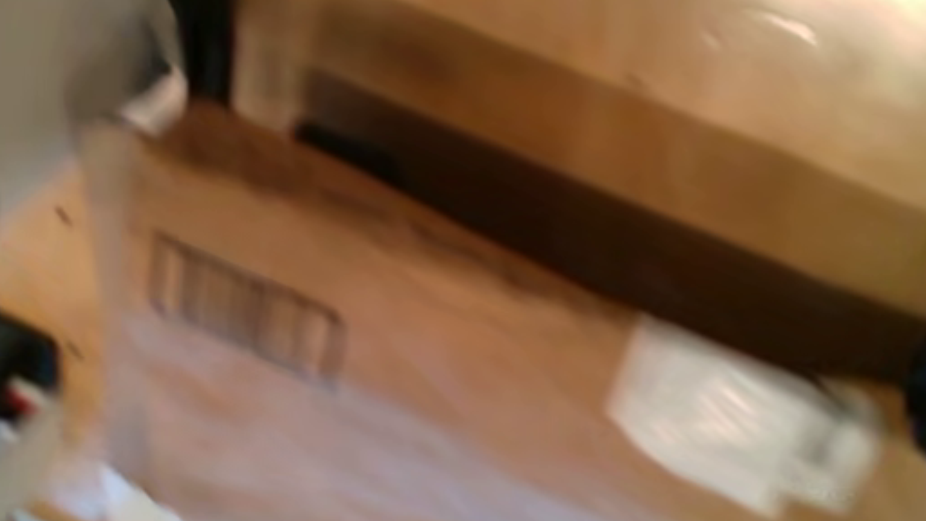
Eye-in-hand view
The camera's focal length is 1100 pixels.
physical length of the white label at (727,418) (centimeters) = 8
